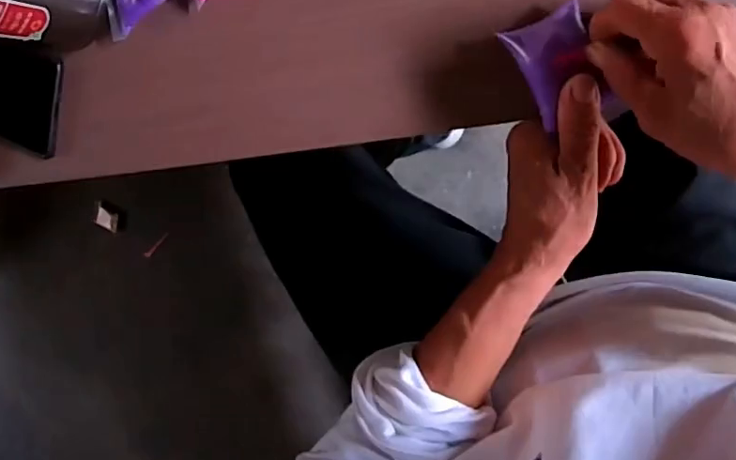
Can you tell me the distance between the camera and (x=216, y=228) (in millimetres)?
1084

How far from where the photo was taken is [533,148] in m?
0.315

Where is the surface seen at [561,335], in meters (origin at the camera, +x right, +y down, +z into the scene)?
(0.133, 0.078, 0.391)

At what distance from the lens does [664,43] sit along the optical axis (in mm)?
234

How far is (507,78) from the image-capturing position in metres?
0.329

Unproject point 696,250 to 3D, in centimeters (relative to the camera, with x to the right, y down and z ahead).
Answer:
(24.3, 2.4, 38.5)

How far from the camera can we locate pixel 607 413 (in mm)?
298

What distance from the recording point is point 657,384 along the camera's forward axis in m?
0.304

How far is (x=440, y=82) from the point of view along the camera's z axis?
0.336m

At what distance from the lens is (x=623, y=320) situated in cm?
37.1

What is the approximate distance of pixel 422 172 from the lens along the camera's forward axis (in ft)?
3.281
